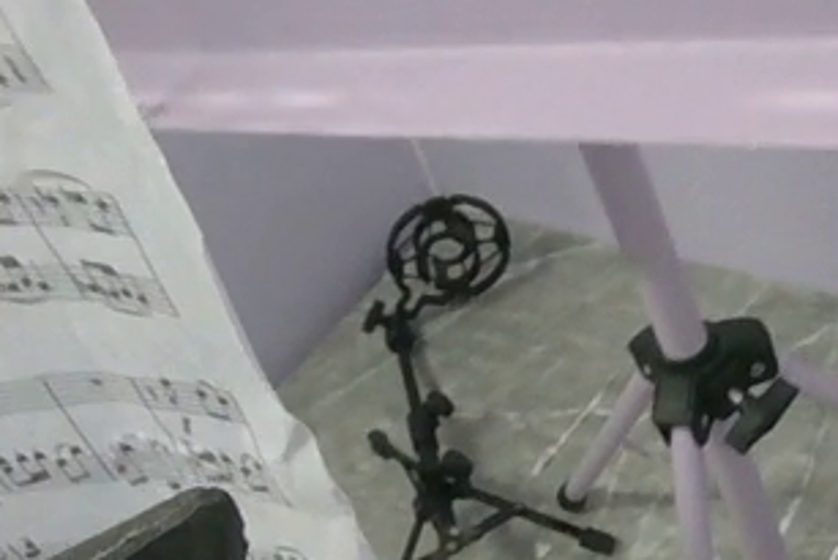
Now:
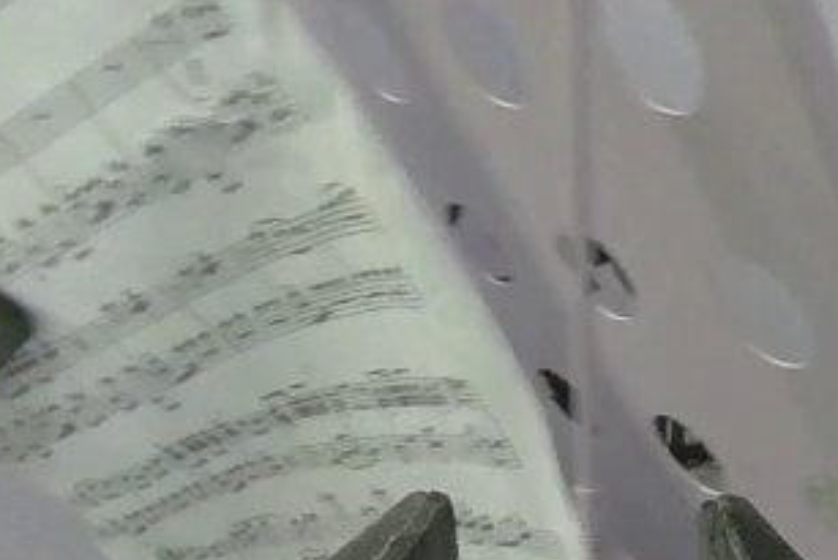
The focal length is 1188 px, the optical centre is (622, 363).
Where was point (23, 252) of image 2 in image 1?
moved
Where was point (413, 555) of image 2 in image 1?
on the gripper
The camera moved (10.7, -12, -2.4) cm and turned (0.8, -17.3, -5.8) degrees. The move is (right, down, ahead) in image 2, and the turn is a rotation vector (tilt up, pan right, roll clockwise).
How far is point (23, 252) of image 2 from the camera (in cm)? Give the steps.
Same point in image 1: it moved, so can't triangulate
Depth by eye ≈ 25.6 cm
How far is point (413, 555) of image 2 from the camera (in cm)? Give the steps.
Same point in image 1: it moves with the camera, so can't triangulate
Depth by eye ≈ 12.1 cm
